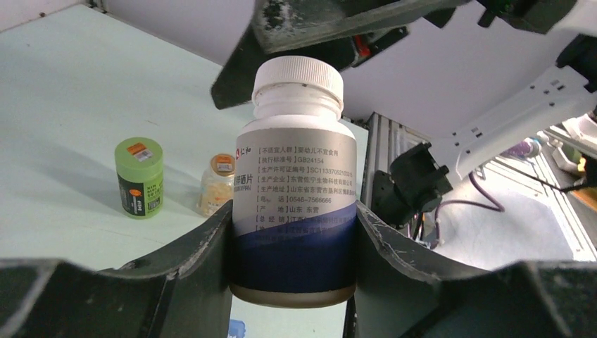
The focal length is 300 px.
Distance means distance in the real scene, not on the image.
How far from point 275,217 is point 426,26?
0.645 m

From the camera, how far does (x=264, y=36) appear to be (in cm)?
10.3

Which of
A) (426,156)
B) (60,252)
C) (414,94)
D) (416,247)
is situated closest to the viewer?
(416,247)

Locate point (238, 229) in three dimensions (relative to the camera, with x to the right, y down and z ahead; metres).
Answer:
(-0.024, 0.023, 0.116)

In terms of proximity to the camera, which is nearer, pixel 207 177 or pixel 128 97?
pixel 207 177

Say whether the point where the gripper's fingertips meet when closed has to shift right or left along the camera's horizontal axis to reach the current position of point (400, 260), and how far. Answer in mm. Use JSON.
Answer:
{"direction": "right", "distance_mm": 28}

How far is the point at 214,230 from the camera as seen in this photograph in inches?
4.06

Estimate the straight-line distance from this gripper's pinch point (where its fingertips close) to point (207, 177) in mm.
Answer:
265

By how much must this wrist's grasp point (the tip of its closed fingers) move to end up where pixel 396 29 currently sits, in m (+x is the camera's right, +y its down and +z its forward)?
(0.053, -0.094, 0.013)

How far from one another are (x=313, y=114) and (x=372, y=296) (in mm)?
69

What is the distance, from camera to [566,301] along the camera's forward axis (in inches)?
1.34

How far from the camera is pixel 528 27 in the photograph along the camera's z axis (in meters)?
0.227

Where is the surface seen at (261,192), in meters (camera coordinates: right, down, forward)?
(-0.014, 0.009, 0.112)

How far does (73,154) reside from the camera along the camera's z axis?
42.5 centimetres

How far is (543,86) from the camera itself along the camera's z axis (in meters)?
0.383

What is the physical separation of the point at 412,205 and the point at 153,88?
504 millimetres

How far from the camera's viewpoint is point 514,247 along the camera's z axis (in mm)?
620

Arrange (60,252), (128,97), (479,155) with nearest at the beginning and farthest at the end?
(60,252) < (479,155) < (128,97)

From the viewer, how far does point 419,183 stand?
1.445 ft

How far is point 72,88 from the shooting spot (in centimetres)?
50.1

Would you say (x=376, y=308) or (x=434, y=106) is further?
(x=434, y=106)

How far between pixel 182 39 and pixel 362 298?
0.798 metres

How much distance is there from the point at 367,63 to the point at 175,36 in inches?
18.63

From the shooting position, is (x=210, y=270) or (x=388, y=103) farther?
(x=388, y=103)

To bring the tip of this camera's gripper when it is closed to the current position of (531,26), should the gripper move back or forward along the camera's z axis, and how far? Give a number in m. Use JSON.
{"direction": "forward", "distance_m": 0.074}

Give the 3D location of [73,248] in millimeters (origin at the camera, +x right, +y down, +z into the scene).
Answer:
(-265, 93, 349)

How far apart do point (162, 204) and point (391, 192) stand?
0.358 meters
